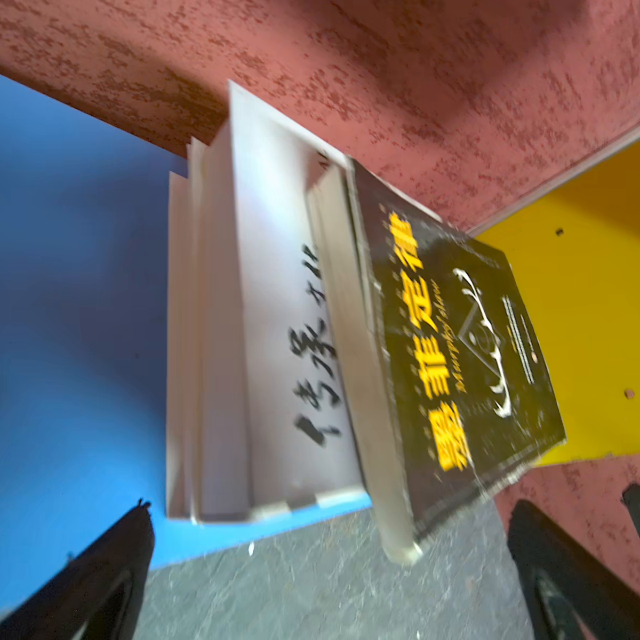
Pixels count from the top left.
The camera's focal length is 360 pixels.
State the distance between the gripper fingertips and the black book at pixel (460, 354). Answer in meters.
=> About 0.117 m.
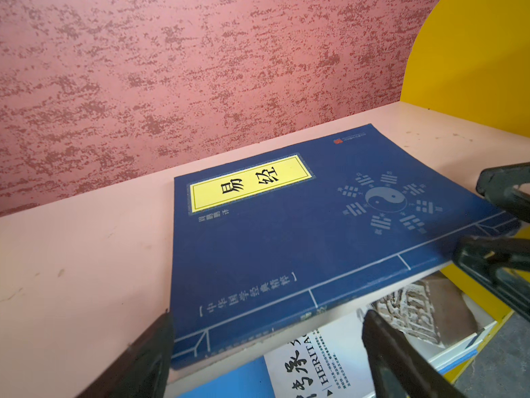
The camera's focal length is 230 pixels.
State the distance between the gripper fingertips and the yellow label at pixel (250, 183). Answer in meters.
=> About 0.100 m.
